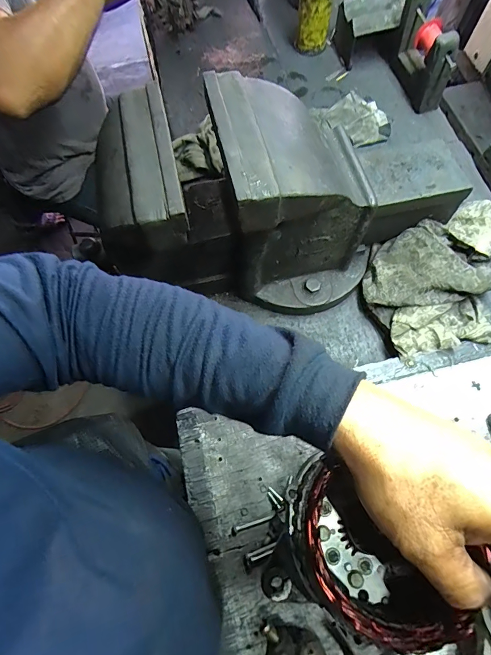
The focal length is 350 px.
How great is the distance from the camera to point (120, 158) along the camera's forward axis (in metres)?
0.395

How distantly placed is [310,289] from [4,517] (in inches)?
18.46

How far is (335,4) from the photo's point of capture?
0.774 metres

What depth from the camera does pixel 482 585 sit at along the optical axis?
18.1cm

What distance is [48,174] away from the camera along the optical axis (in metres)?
0.944

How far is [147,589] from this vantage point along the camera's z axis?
254 millimetres

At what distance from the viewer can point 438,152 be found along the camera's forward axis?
1.738ft

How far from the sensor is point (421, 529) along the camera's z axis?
179 mm

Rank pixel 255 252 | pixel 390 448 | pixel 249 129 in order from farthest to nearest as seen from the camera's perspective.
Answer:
pixel 255 252 > pixel 249 129 > pixel 390 448

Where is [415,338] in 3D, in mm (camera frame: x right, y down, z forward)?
(264, 17, 550)

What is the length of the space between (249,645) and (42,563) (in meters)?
0.325

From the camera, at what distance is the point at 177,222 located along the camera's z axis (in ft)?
1.167

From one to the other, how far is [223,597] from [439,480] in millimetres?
378

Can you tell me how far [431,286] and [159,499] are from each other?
0.473 metres

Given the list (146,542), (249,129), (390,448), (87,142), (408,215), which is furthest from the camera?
(87,142)

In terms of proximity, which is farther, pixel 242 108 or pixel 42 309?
pixel 242 108

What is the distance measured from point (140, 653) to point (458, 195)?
62.7 centimetres

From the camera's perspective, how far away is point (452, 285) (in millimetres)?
537

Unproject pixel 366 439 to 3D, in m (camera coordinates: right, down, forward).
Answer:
(0.068, 0.063, 0.199)

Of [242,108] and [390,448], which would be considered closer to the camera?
[390,448]

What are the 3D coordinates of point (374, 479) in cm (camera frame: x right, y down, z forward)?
(7.1, 8.4, 19.5)

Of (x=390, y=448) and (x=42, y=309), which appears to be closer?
(x=390, y=448)

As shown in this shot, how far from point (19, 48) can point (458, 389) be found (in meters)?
0.823
